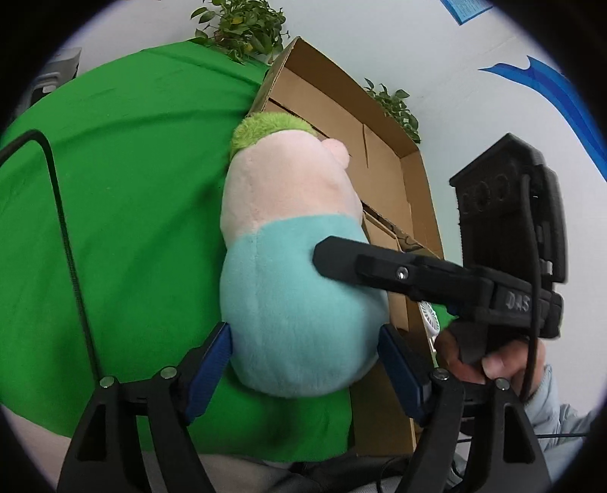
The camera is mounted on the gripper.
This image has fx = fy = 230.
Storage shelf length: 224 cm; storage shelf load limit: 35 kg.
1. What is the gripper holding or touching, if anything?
A plush toy
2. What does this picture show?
A soft plush toy is held up by a gripper in front of a green cloth and an open cardboard box.
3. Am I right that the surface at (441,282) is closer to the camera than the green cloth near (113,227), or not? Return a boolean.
true
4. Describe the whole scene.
A plush toy with a light blue lower half, a pale pink upper part and a fuzzy green top sits between the jaws of a gripper. Behind it are a green cloth and an open cardboard box, with leafy plants and a pale wall beyond. On the right, a hand holds another black gripper device.
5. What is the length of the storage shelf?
The storage shelf is 224 cm long.
